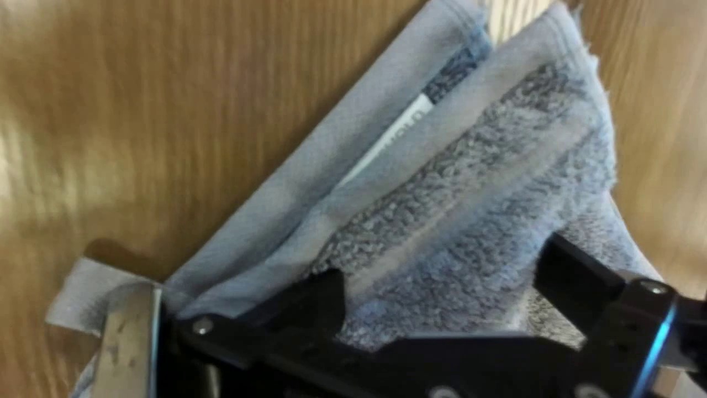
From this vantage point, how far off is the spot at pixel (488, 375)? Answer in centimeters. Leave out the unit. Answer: 8.4
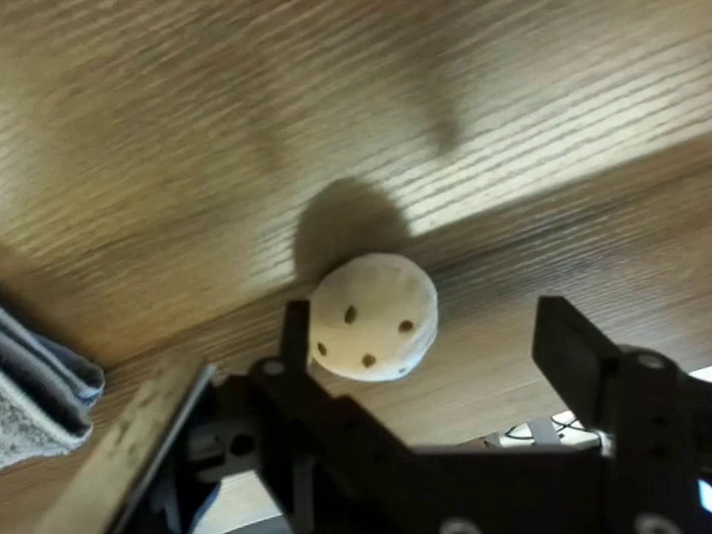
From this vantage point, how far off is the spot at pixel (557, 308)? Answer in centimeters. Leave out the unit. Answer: 15.7
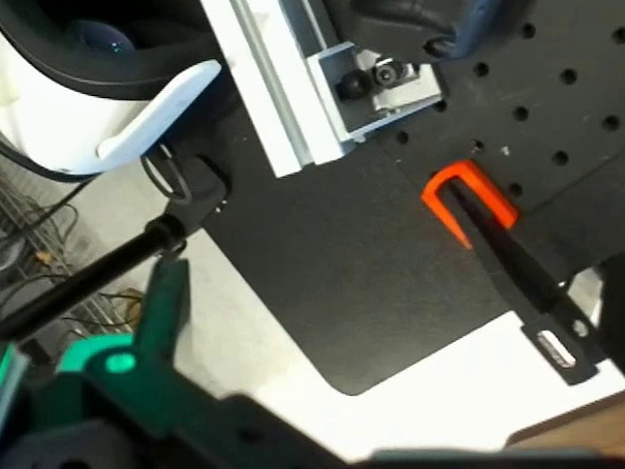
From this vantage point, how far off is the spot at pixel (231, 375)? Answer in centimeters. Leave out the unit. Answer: 170.9
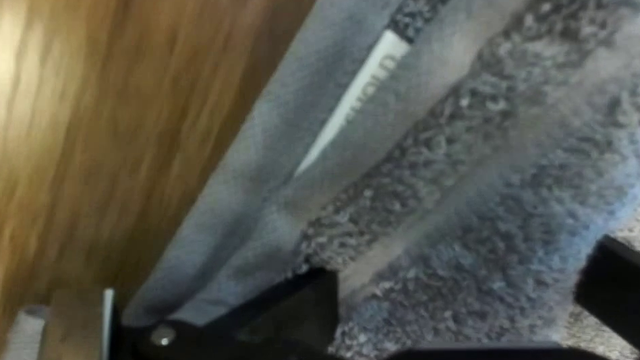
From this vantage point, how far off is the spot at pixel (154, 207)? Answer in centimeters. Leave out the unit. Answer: 11.5
